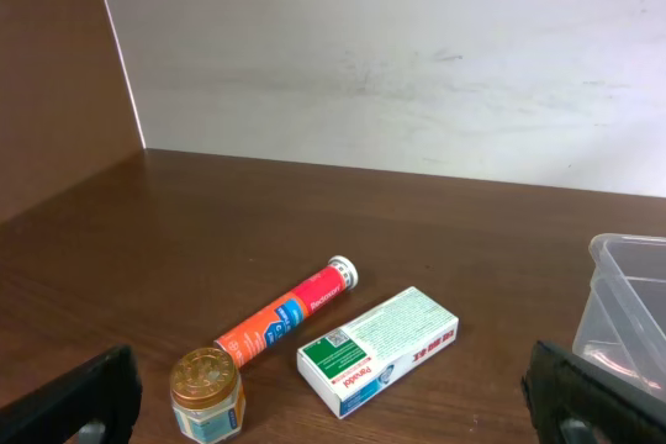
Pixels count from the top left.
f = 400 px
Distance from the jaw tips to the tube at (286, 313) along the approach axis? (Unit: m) 0.186 m
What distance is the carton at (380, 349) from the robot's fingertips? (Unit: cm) 20.0 cm
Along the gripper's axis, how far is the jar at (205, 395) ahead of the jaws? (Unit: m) 0.091 m
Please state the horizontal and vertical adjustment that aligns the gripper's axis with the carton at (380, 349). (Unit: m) right: 0.032 m and down: 0.134 m
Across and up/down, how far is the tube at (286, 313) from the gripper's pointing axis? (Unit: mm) left: 40 mm and down: 135 mm
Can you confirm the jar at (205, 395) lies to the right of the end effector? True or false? false
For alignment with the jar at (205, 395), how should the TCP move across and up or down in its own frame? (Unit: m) left: 0.075 m and down: 0.118 m
